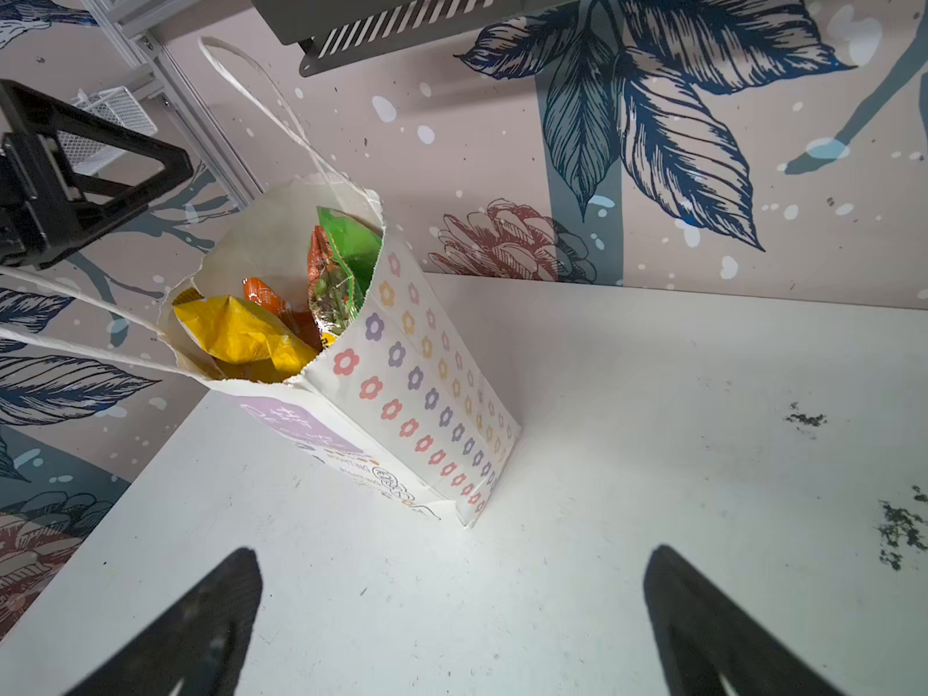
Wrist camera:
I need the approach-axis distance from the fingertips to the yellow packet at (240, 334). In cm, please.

19.0 cm.

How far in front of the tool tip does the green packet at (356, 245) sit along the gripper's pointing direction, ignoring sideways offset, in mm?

244 mm.

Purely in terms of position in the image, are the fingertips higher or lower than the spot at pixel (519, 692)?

Higher.

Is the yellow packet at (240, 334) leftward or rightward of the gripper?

Left.

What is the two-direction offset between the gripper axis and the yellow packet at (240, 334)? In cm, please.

Left by 15.4 cm and down by 3.2 cm.

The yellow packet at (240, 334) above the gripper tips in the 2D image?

Yes.

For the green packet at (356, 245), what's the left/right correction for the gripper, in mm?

Left by 77 mm.

